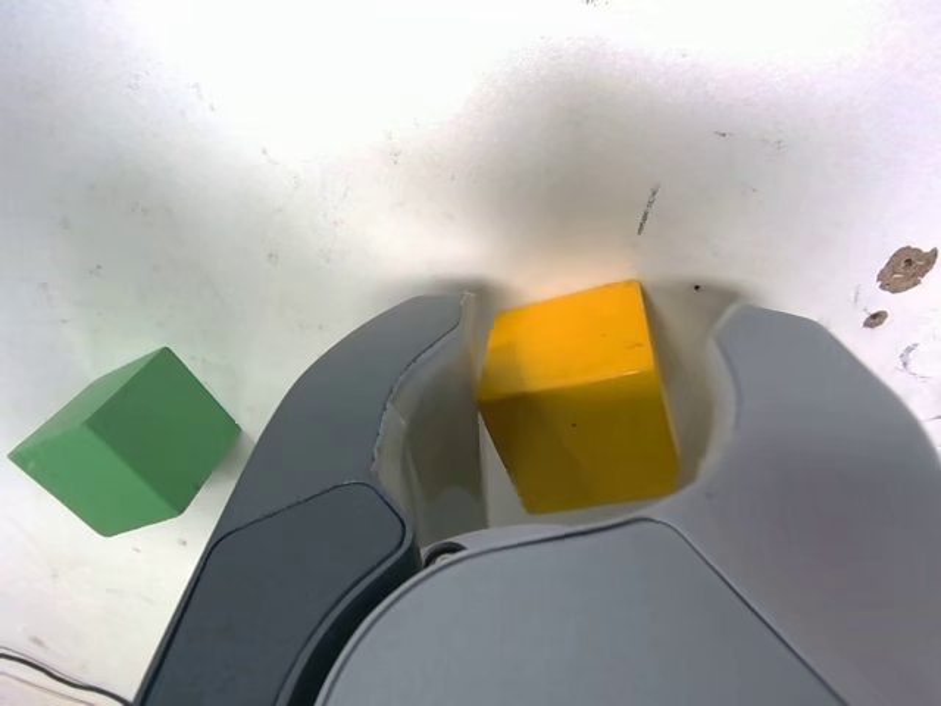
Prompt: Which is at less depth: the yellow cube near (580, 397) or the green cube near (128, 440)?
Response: The yellow cube is the nearer one.

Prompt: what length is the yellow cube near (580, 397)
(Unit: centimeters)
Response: Around 5.4 cm, longest side.

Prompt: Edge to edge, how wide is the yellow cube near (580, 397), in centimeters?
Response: Maybe 3.9 cm.

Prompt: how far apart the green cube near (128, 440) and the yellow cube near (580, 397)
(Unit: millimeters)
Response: Roughly 133 mm in a straight line.

